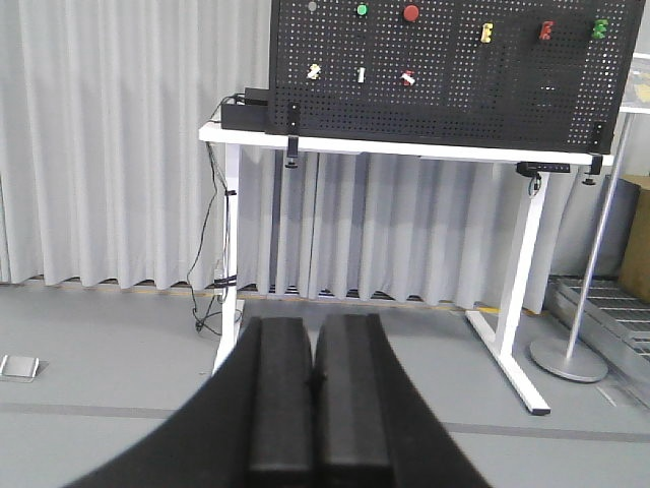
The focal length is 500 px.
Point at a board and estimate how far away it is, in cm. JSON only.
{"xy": [447, 71], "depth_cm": 136.3}
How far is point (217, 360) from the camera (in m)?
1.748
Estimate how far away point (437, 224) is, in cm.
218.5
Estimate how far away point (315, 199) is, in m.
2.122
